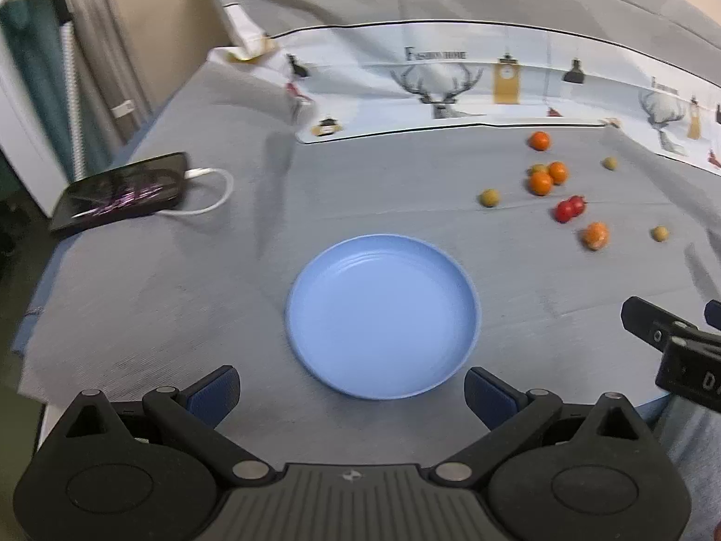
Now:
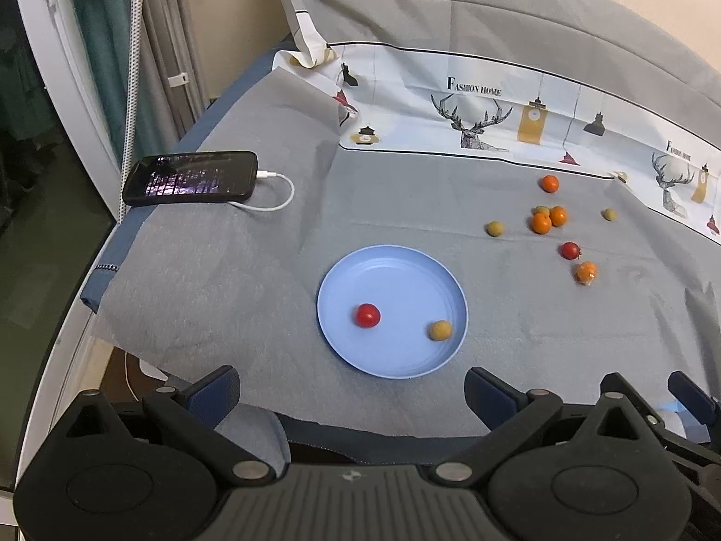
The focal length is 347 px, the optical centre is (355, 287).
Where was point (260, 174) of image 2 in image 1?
[192, 173]
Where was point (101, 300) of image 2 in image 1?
[27, 350]
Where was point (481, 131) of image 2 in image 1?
[453, 101]
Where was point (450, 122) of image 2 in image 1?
[418, 97]
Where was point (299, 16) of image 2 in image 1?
[230, 9]
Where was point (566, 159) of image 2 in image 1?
[552, 114]
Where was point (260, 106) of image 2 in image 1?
[195, 106]
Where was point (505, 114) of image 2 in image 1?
[476, 77]
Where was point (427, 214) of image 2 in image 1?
[408, 195]
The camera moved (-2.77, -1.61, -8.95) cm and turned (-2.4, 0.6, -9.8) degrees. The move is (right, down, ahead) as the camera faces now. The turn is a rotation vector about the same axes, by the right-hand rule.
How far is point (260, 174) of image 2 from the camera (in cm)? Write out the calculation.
Match in image 1: (192, 173)
Lens distortion: too large to triangulate
Depth by eye: about 37.7 cm
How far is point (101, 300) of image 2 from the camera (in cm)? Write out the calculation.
Match in image 1: (27, 350)
Lens distortion: too large to triangulate
Depth by eye: about 27.0 cm
